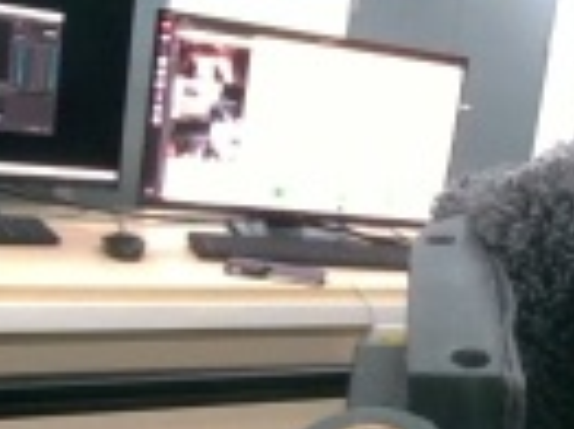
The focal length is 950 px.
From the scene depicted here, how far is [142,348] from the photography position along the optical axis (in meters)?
1.401

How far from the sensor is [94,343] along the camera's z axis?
137.5 centimetres

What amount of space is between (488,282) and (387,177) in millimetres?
1820

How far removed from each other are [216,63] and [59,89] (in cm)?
27.4

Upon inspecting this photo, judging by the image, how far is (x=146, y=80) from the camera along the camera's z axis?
1.779 m

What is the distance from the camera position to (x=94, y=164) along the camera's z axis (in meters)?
1.735

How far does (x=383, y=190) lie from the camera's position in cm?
190.2

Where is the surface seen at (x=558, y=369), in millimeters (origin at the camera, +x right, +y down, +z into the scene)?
(29, 17, 98)

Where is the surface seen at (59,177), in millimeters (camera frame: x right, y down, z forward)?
(-384, -63, 1718)

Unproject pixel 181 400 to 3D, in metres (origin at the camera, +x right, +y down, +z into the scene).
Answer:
(-0.117, 0.215, 1.119)

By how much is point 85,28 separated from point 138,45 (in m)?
0.168

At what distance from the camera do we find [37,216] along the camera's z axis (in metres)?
1.712

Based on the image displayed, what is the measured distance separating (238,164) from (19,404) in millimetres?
842

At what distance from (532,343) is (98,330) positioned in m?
1.309

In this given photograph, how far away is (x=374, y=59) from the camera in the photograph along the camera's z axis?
184.5 centimetres

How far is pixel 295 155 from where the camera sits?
1836mm

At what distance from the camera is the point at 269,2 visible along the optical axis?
14.670ft
